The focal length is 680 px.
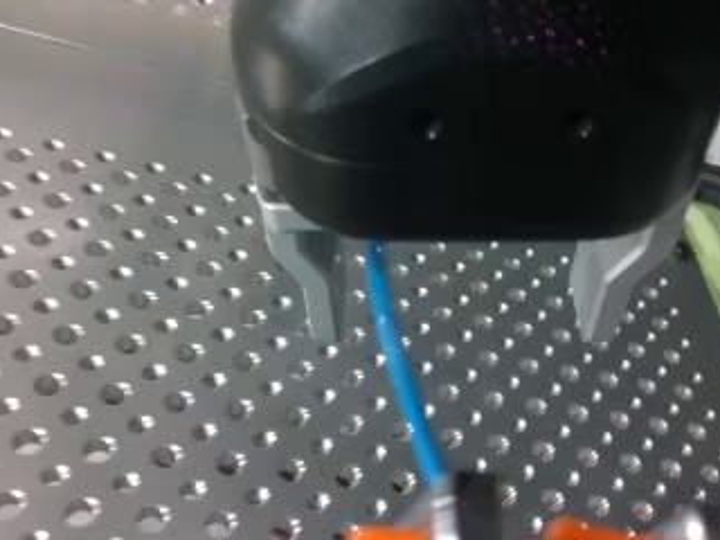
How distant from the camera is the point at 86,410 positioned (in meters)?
0.226

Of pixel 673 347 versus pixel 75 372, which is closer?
pixel 75 372

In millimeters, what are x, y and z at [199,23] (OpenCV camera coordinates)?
(-86, -132, 380)

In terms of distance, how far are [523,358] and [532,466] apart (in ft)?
0.169

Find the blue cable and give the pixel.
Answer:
(397,347)

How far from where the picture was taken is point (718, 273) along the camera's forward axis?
37.1 cm

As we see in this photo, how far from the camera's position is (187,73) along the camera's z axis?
351 millimetres

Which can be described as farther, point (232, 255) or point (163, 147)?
point (163, 147)

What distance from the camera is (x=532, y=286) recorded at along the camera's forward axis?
0.323 m

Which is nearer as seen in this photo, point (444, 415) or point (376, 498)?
point (376, 498)

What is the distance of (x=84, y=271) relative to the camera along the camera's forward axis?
0.851 feet

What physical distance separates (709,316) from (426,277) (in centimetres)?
16.0

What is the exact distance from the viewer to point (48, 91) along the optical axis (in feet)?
1.030

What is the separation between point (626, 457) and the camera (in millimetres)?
275

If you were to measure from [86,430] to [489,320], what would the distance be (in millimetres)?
167

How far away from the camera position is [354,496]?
9.09 inches

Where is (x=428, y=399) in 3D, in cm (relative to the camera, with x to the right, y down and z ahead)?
(2.7, 5.1, 26.5)

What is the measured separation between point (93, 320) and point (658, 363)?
0.245 m

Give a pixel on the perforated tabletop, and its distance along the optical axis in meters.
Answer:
(95, 372), 0.235 meters
